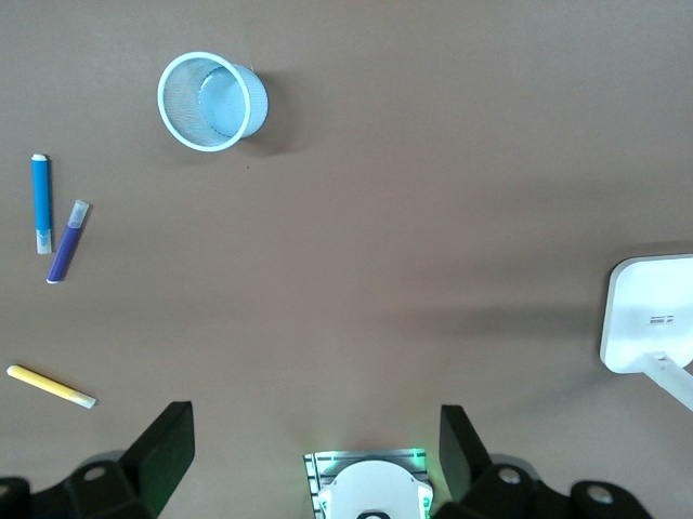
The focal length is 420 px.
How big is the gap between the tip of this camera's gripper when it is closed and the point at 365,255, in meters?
0.394

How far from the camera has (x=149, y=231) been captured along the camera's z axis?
55.2 cm

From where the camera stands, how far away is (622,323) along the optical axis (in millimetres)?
558

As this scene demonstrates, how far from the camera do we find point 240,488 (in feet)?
2.343

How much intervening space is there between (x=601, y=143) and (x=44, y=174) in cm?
68.2

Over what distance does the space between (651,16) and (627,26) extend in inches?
0.92

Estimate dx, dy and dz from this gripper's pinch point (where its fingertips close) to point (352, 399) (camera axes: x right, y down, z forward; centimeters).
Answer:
(1.6, 15.1, 47.2)

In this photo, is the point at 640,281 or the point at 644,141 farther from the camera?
the point at 640,281

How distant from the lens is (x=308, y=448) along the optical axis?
67.5cm

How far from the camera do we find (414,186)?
516mm

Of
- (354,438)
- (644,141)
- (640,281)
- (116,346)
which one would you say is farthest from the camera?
(354,438)

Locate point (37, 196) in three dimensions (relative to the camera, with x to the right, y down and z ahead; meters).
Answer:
(-0.399, -0.083, 0.530)

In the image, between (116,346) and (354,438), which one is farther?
(354,438)

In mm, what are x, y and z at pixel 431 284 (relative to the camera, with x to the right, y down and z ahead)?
(110, 32, 562)

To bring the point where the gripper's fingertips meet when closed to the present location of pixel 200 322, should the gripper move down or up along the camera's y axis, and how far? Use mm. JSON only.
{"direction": "down", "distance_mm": 28}

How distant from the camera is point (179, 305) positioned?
590mm

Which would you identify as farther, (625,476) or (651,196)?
(625,476)

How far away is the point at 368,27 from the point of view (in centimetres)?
45.5

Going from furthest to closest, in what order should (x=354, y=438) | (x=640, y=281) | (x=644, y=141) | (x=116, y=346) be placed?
1. (x=354, y=438)
2. (x=116, y=346)
3. (x=640, y=281)
4. (x=644, y=141)

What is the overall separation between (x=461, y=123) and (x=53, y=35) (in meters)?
0.476

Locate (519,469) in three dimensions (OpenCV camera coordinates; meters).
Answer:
(0.043, 0.053, 0.106)

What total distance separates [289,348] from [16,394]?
0.452m

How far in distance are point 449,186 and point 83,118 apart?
0.453m

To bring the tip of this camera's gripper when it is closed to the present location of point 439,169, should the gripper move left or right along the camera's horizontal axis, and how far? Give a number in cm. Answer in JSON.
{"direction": "right", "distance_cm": 11.9}

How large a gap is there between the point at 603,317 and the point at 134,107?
663 millimetres

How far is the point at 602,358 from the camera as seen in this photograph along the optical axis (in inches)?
22.96

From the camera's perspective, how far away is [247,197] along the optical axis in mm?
530
